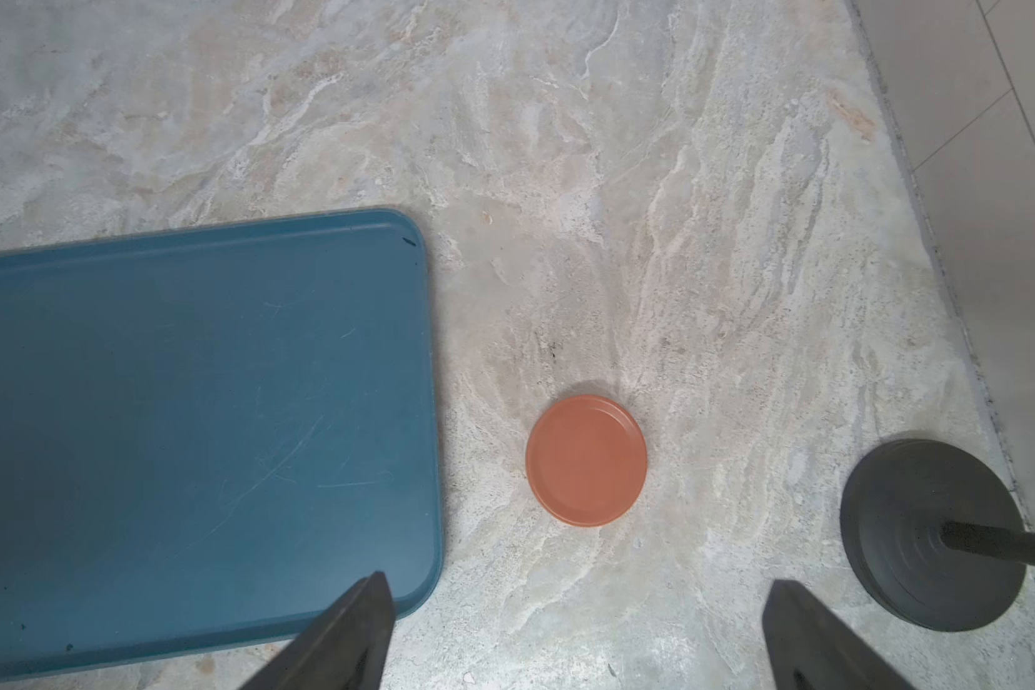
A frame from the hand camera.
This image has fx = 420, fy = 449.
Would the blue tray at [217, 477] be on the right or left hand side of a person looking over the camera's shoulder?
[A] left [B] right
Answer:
[A] left
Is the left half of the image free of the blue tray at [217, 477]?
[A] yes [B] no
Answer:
[B] no
